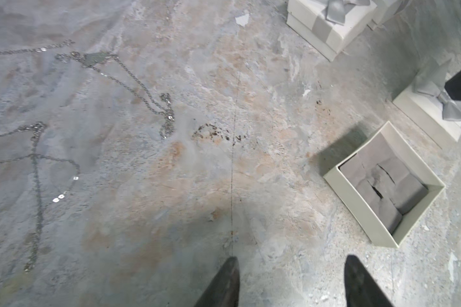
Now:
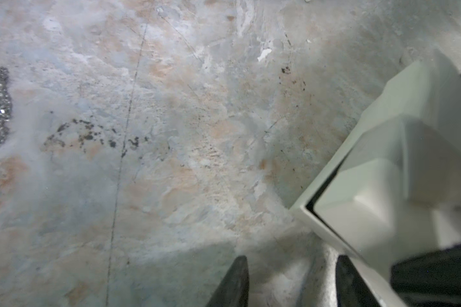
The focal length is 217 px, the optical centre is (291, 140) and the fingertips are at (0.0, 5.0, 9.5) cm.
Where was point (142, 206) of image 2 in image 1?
[245, 172]
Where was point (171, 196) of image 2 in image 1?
[260, 168]
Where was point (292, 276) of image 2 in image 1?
[325, 214]
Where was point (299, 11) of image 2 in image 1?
[325, 67]
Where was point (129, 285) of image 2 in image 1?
[242, 211]
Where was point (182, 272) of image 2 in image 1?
[268, 207]
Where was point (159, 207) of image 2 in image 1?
[254, 173]
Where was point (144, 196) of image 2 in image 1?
[246, 167]
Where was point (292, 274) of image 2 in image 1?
[325, 214]
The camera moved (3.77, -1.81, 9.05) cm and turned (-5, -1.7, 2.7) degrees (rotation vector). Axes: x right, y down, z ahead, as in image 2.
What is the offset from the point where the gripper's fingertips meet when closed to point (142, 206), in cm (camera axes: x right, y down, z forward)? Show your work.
Same point in image 1: (245, 172)
Lens distortion: small
Corrected for the turn = (245, 172) rotated by (5, 1.7, -2.7) degrees = (253, 155)
Disparity in x = 253 - 142 = 111 px
Pixels from centre = 253 - 291 = -38 px
Depth = (focal length * move right - pixels from centre * move ahead) / disparity = (217 * 3.77 - (-38) * 9.05) / 111 = (818.09 - (-343.9)) / 111 = 1161.99 / 111 = 10.5 cm
Right of the camera ≈ -7.2 cm
Down from the camera ≈ 3.0 cm
From the fingertips = (right, down, depth) - fingertips = (-7.2, 3.0, 10.5) - (0.0, 5.0, 9.5) = (-7.2, -2.0, 1.0) cm
Would the fingertips close on that exact spot? no
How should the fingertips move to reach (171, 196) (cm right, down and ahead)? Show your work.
Same point in image 1: (260, 168)
Lens distortion: small
Corrected for the turn = (260, 168) rotated by (5, 1.7, -2.7) degrees = (268, 150)
Disparity in x = 268 - 171 = 97 px
Pixels from centre = 268 - 291 = -23 px
Depth = (focal length * move right - pixels from centre * move ahead) / disparity = (217 * 3.77 - (-23) * 9.05) / 97 = (818.09 - (-208.15)) / 97 = 1026.24 / 97 = 10.6 cm
Right of the camera ≈ -5.9 cm
Down from the camera ≈ 2.5 cm
From the fingertips = (right, down, depth) - fingertips = (-5.9, 2.5, 10.6) - (0.0, 5.0, 9.5) = (-5.9, -2.5, 1.1) cm
Would the fingertips close on that exact spot? no
